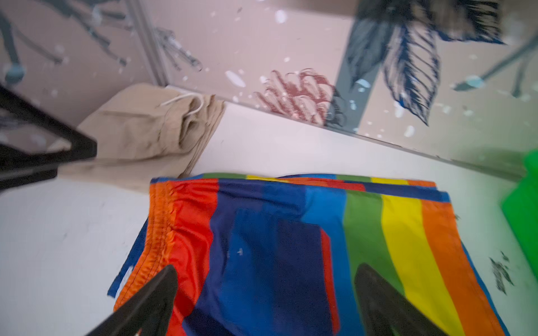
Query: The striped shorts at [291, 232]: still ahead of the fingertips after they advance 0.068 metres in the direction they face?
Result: Yes.
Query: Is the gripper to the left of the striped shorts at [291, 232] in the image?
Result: Yes.
